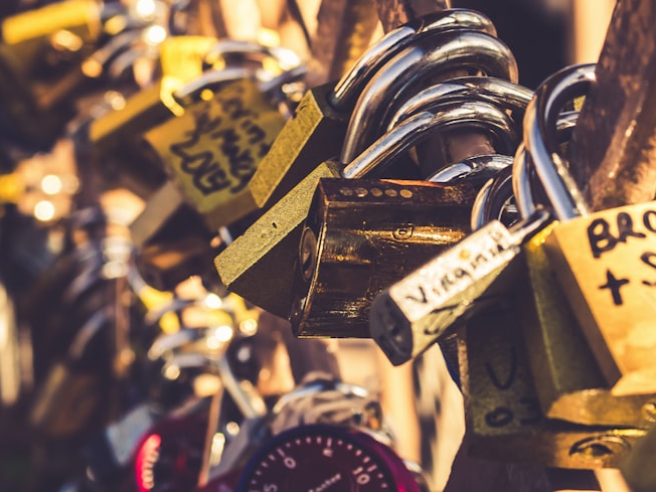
Of the padlock at (567, 341) and the brass padlock at (289, 215), nearest the camera position is the padlock.
From the lens, the metal shackle at (557, 166) is about 10.9 in away.
The 3D distance between the padlock shackle at (564, 127) and the padlock at (567, 341) comes to 2.0 in.
The depth of the spot at pixel (327, 273) is 11.8 in.
The depth of the padlock shackle at (564, 127) is 11.6 in.
From where the picture was taken, the spot at pixel (285, 358) is about 17.5 in away.
Looking through the camera, the spot at pixel (447, 306) is about 10.4 in away.
